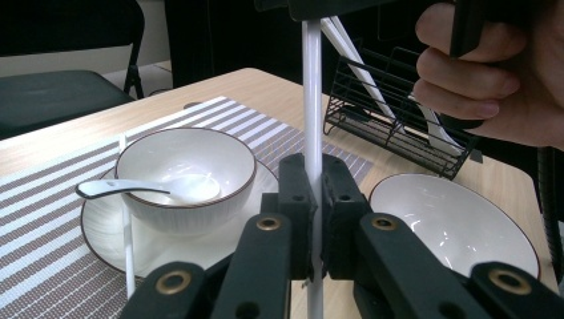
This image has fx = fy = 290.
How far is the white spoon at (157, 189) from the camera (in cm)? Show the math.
Physical size ≈ 12.2 cm
Endpoints: (76, 189), (220, 189)
Size in the image = 220 − 76 = 144 px
Distance from the camera = focal length × physical size / size in the image = 290 × 12.2 / 144 = 24.6 cm
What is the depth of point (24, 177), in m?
0.303
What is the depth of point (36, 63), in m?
1.232
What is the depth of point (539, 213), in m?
0.399
